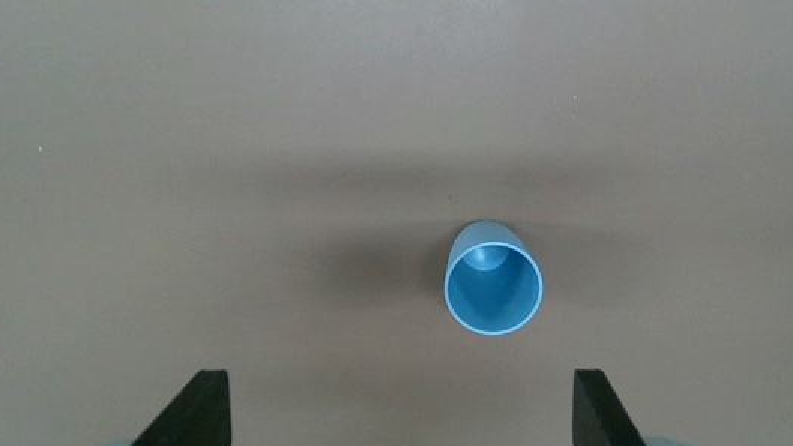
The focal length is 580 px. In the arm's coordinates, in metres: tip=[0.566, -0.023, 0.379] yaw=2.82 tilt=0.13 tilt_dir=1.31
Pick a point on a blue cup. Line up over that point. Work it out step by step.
Blue cup: at (493, 280)
Where the gripper would land: (425, 141)
Gap right in the image ≈ 0.062 m
Gap up in the image ≈ -0.132 m
Image right, in the arm's axes = (cos(yaw), sin(yaw)) = (cos(2.82), sin(2.82)) = (-0.949, 0.316)
Image up, in the arm's axes = (-sin(yaw), cos(yaw)) = (-0.316, -0.949)
Move = gap right * image right + gap up * image up = 0.062 * (-0.949, 0.316) + (-0.132) * (-0.316, -0.949) = (-0.017, 0.145) m
Goal = tip + move = (0.566, -0.023) + (-0.017, 0.145) = (0.549, 0.122) m
Length of the move = sqrt((-0.017)^2 + 0.145^2) = 0.146 m
Lined up before the move (within 0.02 m)? 0.146 >= 0.02, so no
